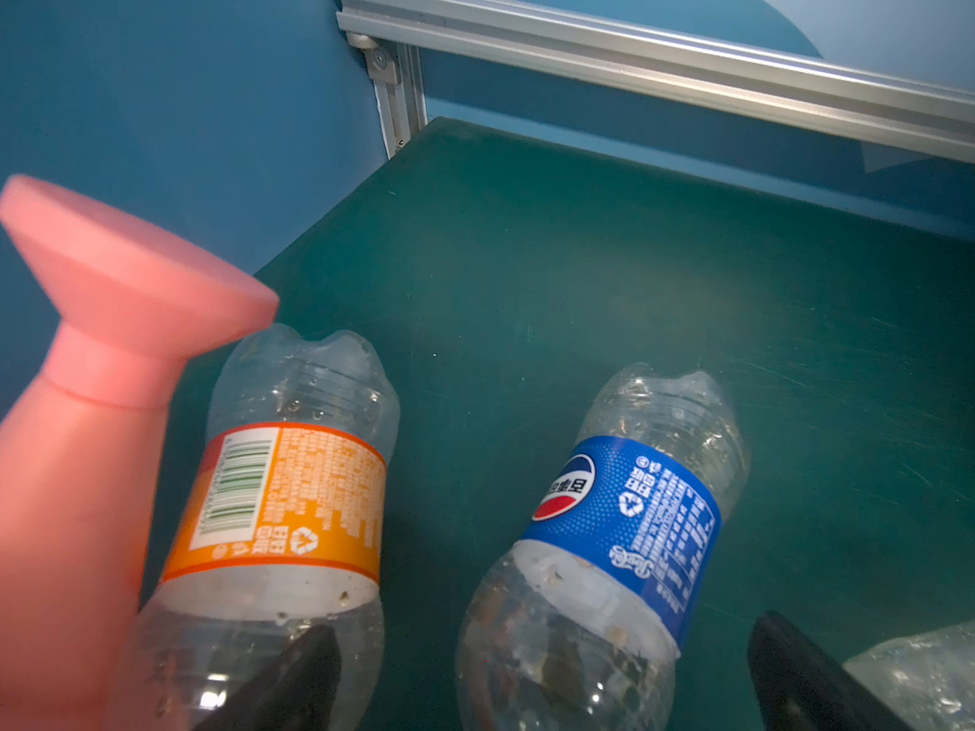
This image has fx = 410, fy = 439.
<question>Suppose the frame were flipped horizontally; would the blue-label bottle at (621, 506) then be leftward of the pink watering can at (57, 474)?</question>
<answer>Yes.</answer>
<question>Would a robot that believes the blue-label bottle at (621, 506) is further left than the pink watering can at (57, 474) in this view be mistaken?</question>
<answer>Yes.</answer>
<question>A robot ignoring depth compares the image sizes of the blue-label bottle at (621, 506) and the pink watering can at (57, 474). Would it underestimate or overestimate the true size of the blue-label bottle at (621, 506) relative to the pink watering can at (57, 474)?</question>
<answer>Underestimate.</answer>
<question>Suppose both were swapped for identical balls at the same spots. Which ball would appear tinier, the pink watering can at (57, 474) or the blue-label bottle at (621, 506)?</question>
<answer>The blue-label bottle.</answer>
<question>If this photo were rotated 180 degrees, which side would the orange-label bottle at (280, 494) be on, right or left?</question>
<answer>Right.</answer>
